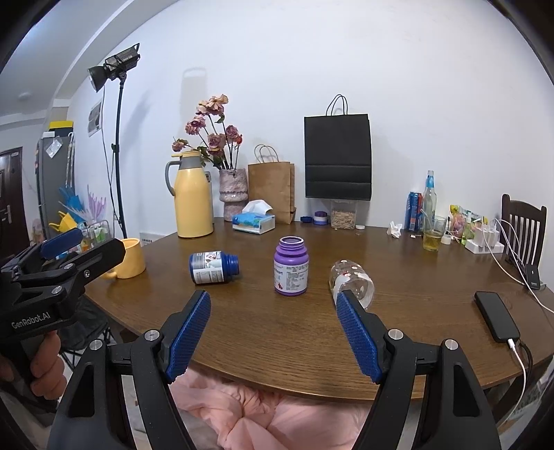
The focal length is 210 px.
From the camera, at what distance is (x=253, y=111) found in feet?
2.887

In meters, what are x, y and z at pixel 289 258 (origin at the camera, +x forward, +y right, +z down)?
(0.362, 0.027, 0.041)

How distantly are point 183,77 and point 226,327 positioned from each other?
52.62 inches

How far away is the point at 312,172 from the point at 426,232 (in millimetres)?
462

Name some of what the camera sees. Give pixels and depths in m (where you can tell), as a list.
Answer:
- blue bottle (213, 267): 0.398 m
- purple bottle (291, 266): 0.360 m
- cable (512, 345)

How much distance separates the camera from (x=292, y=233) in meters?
0.771

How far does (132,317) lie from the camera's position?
291mm

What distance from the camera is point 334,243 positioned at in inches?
26.00

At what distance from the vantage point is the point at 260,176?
2.986ft

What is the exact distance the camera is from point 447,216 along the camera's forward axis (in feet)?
2.334

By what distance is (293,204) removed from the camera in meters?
0.925

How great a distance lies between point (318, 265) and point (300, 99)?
72.7 cm

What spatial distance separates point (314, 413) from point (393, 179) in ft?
2.817

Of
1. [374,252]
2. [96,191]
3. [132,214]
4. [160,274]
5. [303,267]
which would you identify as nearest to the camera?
[303,267]

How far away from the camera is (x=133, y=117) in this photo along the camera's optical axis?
112.9 centimetres

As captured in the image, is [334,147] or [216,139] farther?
[216,139]

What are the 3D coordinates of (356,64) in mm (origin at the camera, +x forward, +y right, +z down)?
(659, 361, -744)

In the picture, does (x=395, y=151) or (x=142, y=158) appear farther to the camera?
(x=142, y=158)
